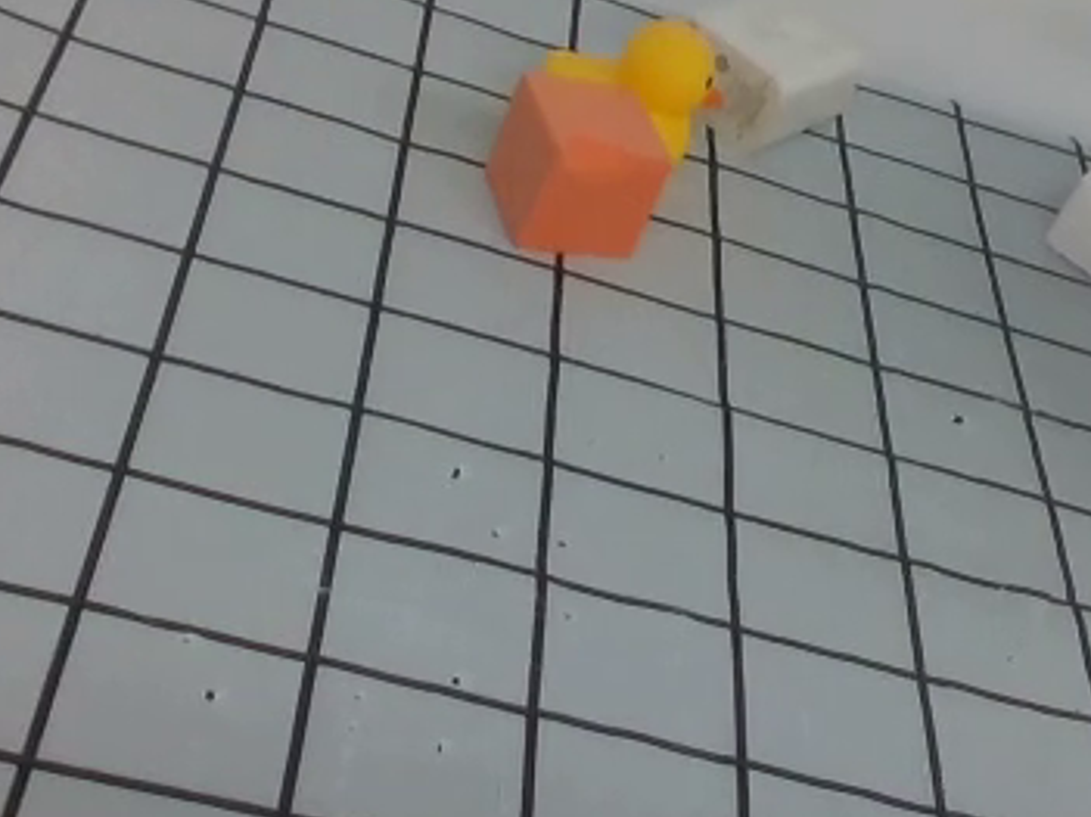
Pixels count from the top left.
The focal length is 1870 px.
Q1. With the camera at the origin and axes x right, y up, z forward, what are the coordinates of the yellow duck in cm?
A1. (1.6, 11.7, 58.3)

